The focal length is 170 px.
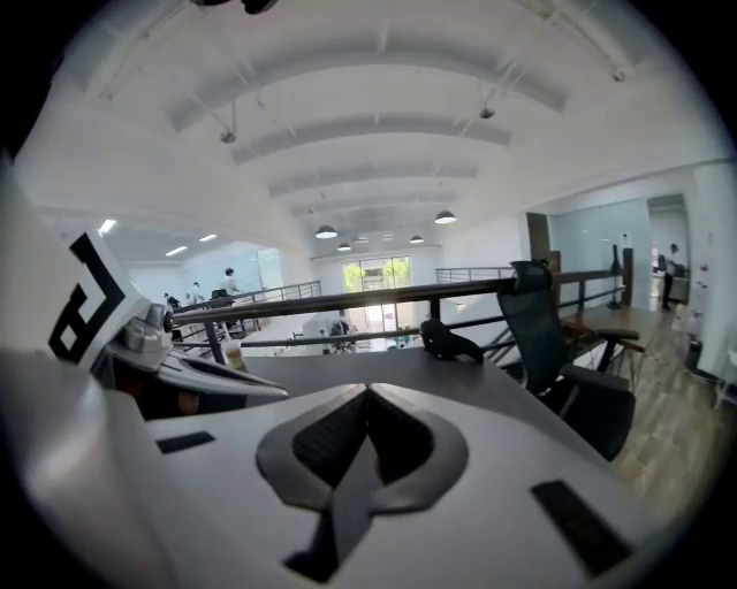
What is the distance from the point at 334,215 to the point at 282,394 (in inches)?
256.21

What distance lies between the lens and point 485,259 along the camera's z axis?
177.70 inches

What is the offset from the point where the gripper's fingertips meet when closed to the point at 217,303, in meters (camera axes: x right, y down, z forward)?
(-2.658, 0.039, 2.350)

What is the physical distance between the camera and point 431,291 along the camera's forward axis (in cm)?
85.2

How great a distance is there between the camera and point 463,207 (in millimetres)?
4820

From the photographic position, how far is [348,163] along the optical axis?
3.477 metres

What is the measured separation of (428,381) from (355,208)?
5.672 meters

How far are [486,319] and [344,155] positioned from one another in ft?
13.540

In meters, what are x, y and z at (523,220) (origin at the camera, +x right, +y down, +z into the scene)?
(3.641, -1.850, 3.147)

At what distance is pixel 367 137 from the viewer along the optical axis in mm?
2652

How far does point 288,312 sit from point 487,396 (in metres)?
0.920

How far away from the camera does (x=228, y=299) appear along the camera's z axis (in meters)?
2.748

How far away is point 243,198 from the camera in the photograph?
2.898 meters

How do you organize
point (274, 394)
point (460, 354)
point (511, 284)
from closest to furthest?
point (274, 394)
point (460, 354)
point (511, 284)

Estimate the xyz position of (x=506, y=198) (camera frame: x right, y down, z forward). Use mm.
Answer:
(3172, -2329, 3130)

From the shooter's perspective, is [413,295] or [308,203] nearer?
[413,295]

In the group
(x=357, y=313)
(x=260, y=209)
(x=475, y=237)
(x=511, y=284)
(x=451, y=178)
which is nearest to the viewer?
(x=511, y=284)

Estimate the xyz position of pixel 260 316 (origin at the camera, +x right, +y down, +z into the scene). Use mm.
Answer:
(-609, 106, 874)

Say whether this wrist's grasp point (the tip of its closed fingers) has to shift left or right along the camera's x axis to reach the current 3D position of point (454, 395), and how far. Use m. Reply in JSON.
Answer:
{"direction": "right", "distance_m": 0.251}

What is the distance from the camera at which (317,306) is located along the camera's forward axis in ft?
2.826

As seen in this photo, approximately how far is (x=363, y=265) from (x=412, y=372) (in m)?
6.380

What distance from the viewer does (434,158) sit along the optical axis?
3382 mm

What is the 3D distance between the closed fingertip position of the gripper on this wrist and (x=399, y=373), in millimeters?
550

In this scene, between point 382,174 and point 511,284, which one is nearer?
point 511,284

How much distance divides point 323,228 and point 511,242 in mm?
4594

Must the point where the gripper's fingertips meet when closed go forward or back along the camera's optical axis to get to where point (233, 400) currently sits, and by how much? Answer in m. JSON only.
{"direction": "back", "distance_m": 0.022}

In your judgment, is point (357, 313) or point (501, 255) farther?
point (357, 313)
